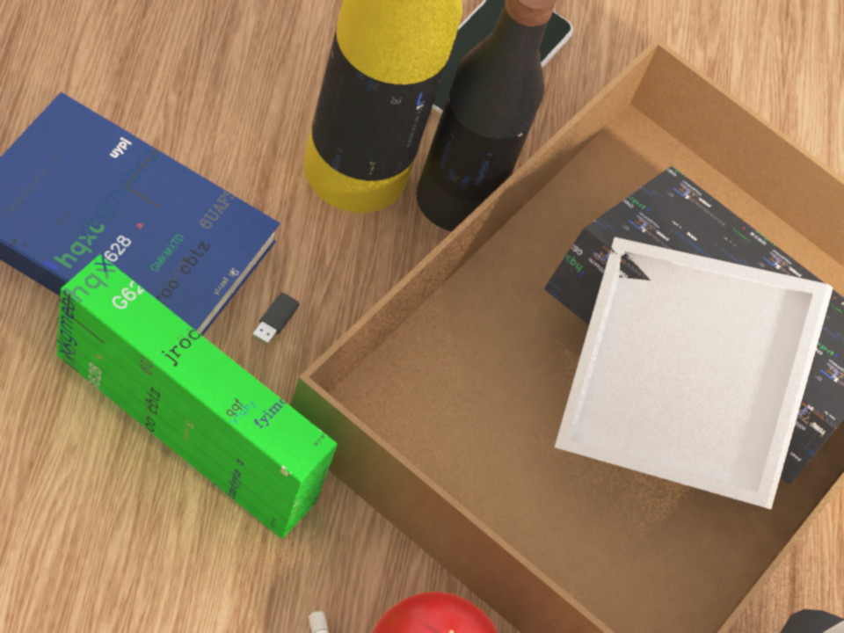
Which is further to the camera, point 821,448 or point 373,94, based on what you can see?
point 821,448

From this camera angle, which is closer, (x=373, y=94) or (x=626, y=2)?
(x=373, y=94)

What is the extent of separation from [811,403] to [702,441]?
0.246 feet

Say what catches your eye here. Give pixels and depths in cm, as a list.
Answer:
- bottle (485, 116): 123.5 cm
- tray (694, 371): 119.0 cm

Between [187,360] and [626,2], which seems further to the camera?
[626,2]

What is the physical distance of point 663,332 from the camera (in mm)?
1205

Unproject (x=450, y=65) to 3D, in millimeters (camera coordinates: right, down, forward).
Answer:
(21, -188, 1416)

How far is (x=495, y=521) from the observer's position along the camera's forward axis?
4.052 feet

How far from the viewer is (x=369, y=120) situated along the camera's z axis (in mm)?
1250

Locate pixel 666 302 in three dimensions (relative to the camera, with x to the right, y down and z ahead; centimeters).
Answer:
(15.6, -0.9, 120.7)

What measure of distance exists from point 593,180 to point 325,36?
0.228m

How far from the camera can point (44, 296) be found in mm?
1258

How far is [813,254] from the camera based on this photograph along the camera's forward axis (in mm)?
1399

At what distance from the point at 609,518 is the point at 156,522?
0.976 ft

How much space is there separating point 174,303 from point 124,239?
2.31 inches

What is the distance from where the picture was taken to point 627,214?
1266 mm

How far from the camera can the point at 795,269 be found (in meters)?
1.319

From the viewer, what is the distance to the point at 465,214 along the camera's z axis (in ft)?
4.364
